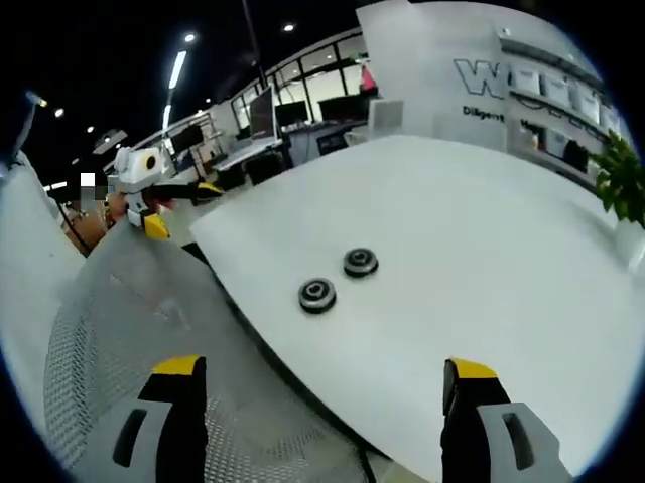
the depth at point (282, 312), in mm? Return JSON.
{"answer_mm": 245}
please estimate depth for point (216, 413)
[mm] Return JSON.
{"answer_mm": 101}
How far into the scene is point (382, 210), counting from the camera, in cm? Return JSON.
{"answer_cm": 38.3}
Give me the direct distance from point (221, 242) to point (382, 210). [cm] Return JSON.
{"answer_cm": 33.6}
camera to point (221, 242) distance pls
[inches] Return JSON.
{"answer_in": 16.5}
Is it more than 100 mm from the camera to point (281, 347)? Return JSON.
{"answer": true}
